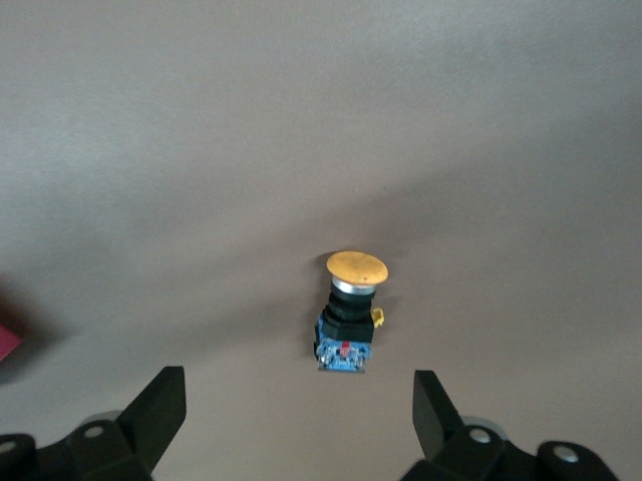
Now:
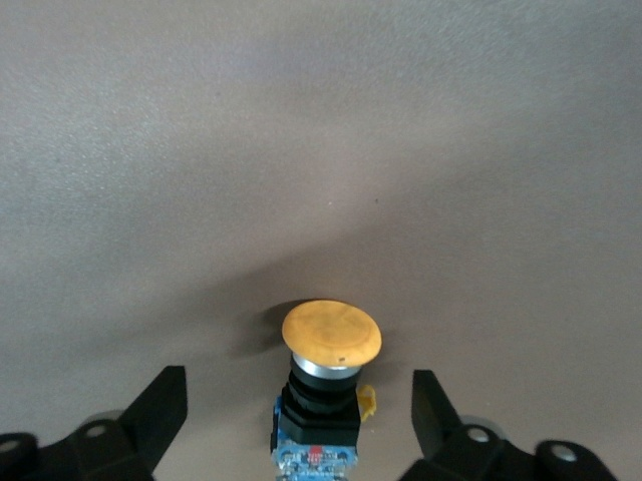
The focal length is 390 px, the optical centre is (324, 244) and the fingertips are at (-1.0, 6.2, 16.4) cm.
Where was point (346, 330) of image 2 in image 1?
[366, 265]
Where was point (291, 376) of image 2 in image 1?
[330, 295]
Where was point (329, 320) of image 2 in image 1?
[355, 260]
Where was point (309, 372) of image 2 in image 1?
[343, 290]
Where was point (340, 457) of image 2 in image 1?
[360, 351]
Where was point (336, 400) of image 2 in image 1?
[360, 310]
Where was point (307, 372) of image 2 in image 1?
[341, 290]
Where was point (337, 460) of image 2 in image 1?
[358, 353]
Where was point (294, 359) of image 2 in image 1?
[333, 283]
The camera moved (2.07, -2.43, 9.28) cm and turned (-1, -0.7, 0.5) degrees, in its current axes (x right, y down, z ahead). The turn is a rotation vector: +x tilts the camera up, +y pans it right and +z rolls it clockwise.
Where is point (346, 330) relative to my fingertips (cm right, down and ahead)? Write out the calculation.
Match in image 1: (366, 265)
Lens distortion: small
With the camera's turn undone = (366, 265) rotated by (1, 0.7, -0.5) degrees = (371, 258)
Parallax in y = 258 - 330 = -72 px
Pixels from centre = 258 - 244 = 14 px
Depth = (focal length · move down - pixels from centre · move ahead) / parallax = (390 · (-2.43) - 14 · 9.28) / (-72) = (-947.7 - 129.92) / (-72) = -1077.62 / (-72) = 15.0 cm
Right of the camera = (x - centre x) · depth / focal length = (346 - 324) · 15.0 / 390 = 0.8 cm
Down from the camera = (y - centre y) · depth / focal length = (330 - 244) · 15.0 / 390 = 3.3 cm
Offset = (right, down, depth) - fingertips = (0.8, 3.3, 15.0) - (-1.0, 6.2, 16.4) = (1.8, -2.9, -1.4) cm
Between the fingers? no
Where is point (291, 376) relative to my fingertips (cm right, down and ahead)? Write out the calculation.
Match in image 1: (330, 295)
Lens distortion: small
With the camera's turn undone = (330, 295) rotated by (1, 0.7, -0.5) degrees = (335, 288)
Parallax in y = 288 - 376 = -88 px
Pixels from centre = 288 - 244 = 44 px
Depth = (focal length · move down - pixels from centre · move ahead) / parallax = (390 · (-2.43) - 44 · 9.28) / (-88) = (-947.7 - 408.32) / (-88) = -1356.02 / (-88) = 15.4 cm
Right of the camera = (x - centre x) · depth / focal length = (291 - 324) · 15.4 / 390 = -1.3 cm
Down from the camera = (y - centre y) · depth / focal length = (376 - 244) · 15.4 / 390 = 5.2 cm
Offset = (right, down, depth) - fingertips = (-1.3, 5.2, 15.4) - (-1.0, 6.2, 16.4) = (-0.3, -1.0, -1.0) cm
Between the fingers? maybe
